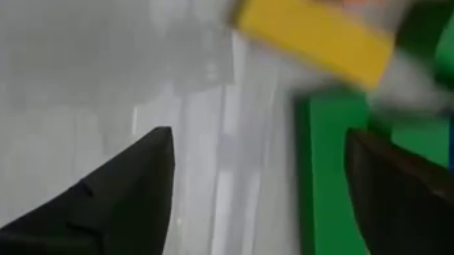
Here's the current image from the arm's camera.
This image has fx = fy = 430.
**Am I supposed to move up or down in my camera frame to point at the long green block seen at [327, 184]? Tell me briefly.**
I'd say down.

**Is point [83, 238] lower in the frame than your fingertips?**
Yes.

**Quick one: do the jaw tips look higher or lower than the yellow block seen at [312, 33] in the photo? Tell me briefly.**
In the photo, the jaw tips appear lower than the yellow block seen at [312, 33].

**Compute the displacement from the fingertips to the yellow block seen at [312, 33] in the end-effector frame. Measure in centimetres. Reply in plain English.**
About 3.1 cm to the right, 0.8 cm up and 8.3 cm forward.

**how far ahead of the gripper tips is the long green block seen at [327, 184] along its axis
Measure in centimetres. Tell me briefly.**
The long green block seen at [327, 184]: 7.3 cm.

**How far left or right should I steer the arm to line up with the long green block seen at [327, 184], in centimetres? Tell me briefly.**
Approximately 4.1 cm to the right.

